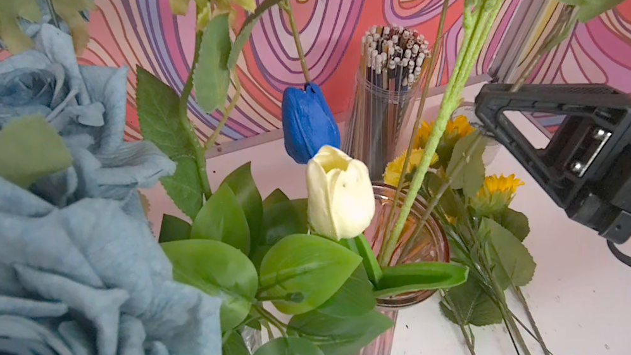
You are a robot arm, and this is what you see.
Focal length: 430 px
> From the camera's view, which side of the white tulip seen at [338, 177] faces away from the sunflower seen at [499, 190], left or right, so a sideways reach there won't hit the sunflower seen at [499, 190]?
Left
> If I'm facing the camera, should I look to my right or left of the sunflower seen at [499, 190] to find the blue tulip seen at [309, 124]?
Right
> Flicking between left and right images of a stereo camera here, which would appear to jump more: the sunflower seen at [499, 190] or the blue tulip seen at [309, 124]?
The blue tulip
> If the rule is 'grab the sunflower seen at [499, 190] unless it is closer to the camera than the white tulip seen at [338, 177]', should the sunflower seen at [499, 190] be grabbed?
Yes
